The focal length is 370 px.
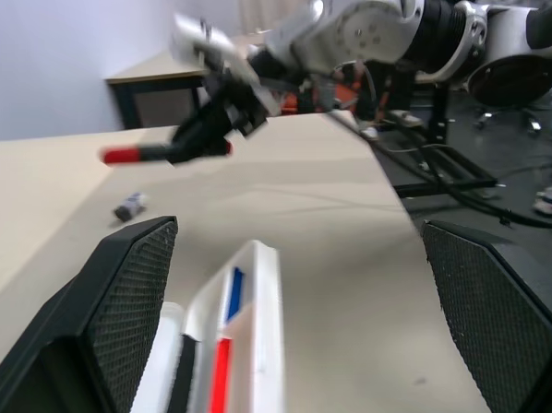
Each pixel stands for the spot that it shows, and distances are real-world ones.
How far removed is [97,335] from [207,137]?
0.920ft

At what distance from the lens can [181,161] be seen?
0.336m

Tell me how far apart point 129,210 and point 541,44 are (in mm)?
423

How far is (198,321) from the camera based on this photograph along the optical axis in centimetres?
27.0

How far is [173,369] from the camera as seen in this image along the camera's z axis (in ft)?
0.780

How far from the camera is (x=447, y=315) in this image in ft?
0.296

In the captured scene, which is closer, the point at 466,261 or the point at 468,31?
the point at 466,261

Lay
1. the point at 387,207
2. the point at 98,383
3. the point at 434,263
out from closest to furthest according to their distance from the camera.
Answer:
the point at 98,383
the point at 434,263
the point at 387,207

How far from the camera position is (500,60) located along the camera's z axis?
27.7 centimetres

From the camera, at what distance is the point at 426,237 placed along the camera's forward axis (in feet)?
0.341

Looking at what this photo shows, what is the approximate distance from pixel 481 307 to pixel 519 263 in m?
0.012

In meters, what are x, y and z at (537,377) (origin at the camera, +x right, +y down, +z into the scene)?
(0.045, 0.029, 0.061)

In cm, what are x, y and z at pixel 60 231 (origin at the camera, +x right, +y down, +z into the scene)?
(-25.6, 3.0, 42.3)

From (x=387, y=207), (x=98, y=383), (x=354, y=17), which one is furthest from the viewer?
(x=387, y=207)

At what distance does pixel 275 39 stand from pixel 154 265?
0.271m

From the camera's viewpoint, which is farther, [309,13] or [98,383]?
[309,13]

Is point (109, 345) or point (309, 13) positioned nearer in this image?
point (109, 345)

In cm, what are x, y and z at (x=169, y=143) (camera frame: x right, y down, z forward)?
(-9.8, -5.8, 33.0)

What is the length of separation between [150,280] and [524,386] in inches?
3.01

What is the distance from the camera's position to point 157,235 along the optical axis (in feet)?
0.288

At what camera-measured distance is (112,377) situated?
0.063 meters

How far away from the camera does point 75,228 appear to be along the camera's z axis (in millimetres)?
428
